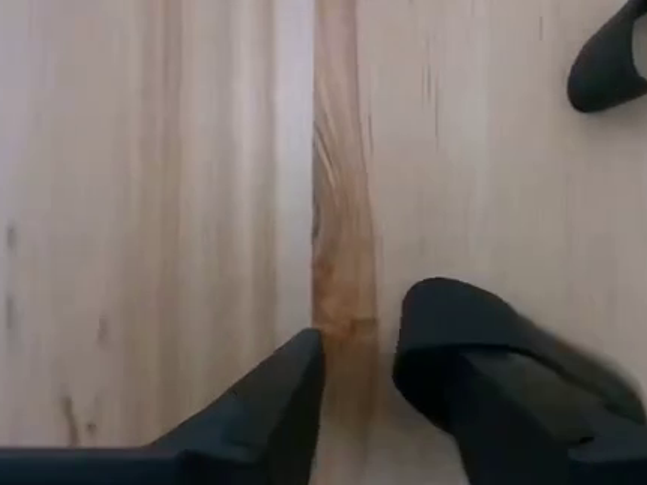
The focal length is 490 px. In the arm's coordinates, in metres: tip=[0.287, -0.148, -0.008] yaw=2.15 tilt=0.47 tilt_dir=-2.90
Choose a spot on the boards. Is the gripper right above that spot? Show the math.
Boards: at (355, 367)
Spot straight below the gripper: (387, 351)
Gap right in the picture ≈ -0.006 m
Gap up in the picture ≈ -0.003 m
Picture right, in the arm's axes = (cos(yaw), sin(yaw)) = (cos(2.15), sin(2.15)) = (-0.547, 0.837)
Picture up, in the arm's axes = (-sin(yaw), cos(yaw)) = (-0.837, -0.547)
Move = gap right * picture right + gap up * picture up = -0.006 * (-0.547, 0.837) + (-0.003) * (-0.837, -0.547) = (0.006, -0.003) m
Target = tip + move = (0.287, -0.148) + (0.006, -0.003) = (0.293, -0.151) m
Length of the move = sqrt(0.006^2 + (-0.003)^2) = 0.007 m
Lined up (within 0.02 m)? 0.007 < 0.02, so yes
